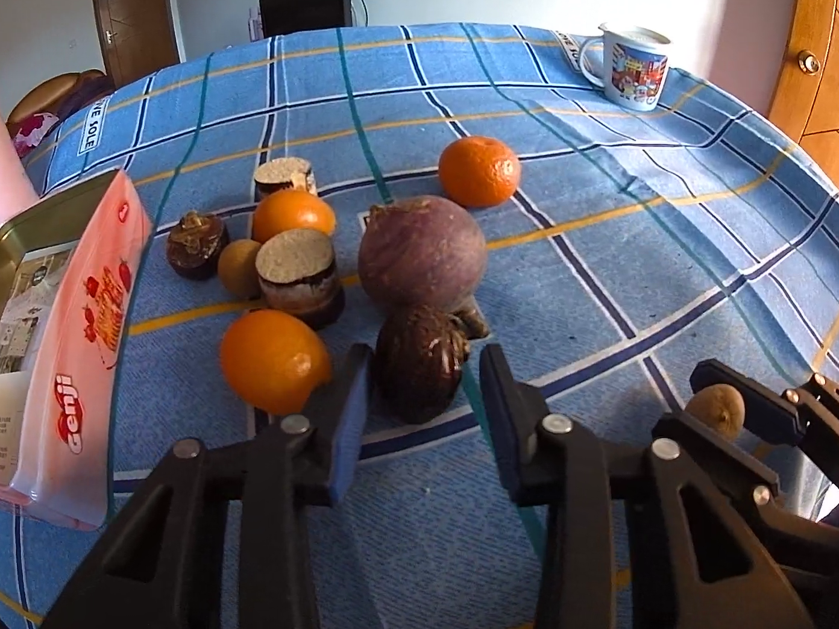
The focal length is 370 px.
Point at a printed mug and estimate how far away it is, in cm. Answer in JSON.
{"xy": [632, 70], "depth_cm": 33.9}
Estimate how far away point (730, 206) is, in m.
0.23
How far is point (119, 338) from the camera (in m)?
0.13
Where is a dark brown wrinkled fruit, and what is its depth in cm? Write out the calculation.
Location: (421, 345)
Edge pixels: (375, 350), (460, 379)
Apparent size = √((460 - 375)² + (379 - 350)²) = 90 px
Physical size ≈ 2.7 cm
Depth = focal length · physical size / apparent size = 370 · 2.7 / 90 = 11.1 cm
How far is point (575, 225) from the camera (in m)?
0.20
